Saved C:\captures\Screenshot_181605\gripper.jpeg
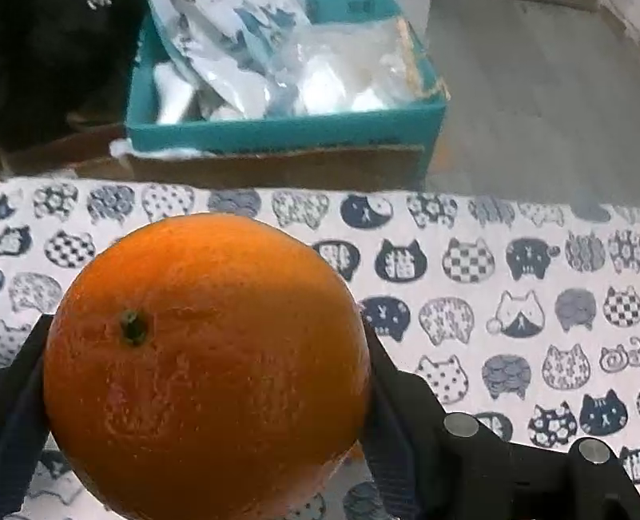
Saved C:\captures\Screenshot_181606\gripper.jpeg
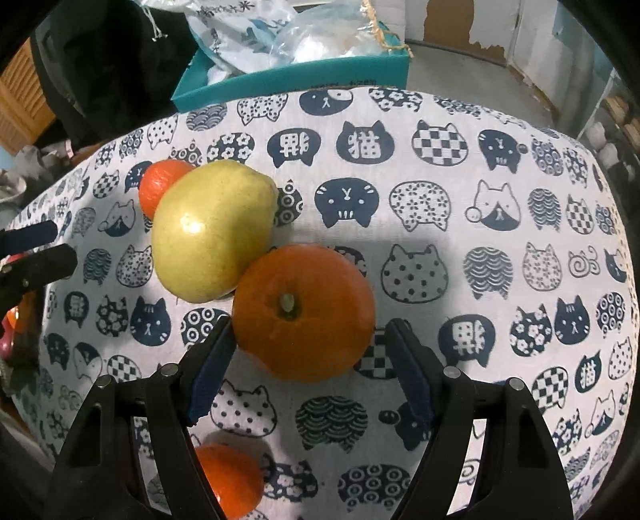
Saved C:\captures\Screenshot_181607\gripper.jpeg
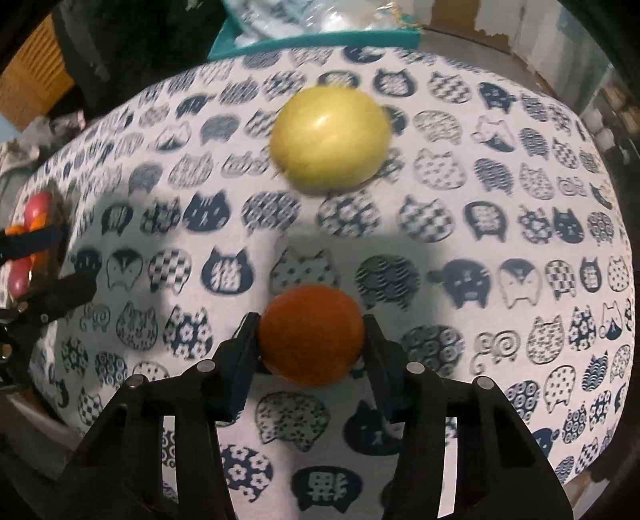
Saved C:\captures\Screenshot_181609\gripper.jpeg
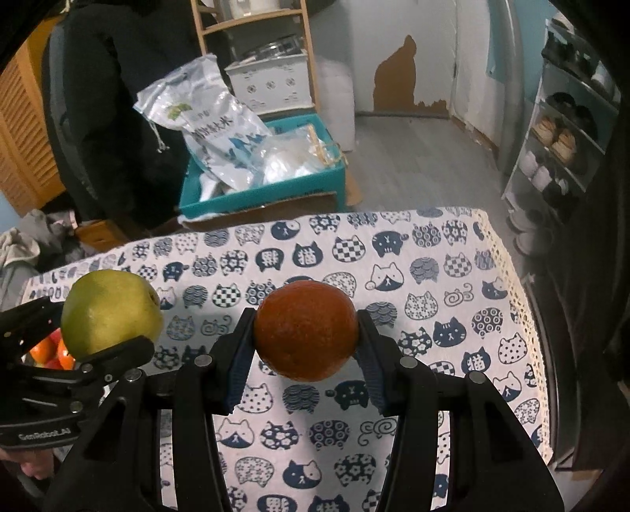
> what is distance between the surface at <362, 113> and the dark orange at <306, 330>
1633 mm.
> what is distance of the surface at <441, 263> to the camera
284 mm.
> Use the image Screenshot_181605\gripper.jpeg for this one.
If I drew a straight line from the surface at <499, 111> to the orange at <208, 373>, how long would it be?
1177 mm.
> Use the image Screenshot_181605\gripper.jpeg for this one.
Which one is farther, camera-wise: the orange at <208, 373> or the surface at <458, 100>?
The surface at <458, 100>.
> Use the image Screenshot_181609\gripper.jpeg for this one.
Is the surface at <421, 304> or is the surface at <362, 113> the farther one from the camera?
The surface at <362, 113>.
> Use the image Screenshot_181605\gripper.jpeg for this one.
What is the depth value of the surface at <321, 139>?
519 mm.
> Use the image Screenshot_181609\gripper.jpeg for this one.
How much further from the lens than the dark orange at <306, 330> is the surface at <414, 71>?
987 mm.
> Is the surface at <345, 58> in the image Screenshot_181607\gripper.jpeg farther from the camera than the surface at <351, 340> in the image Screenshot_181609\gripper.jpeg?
Yes.
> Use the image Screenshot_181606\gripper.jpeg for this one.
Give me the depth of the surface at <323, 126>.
160 mm.
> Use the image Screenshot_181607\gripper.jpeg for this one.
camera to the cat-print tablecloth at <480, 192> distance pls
152 mm.
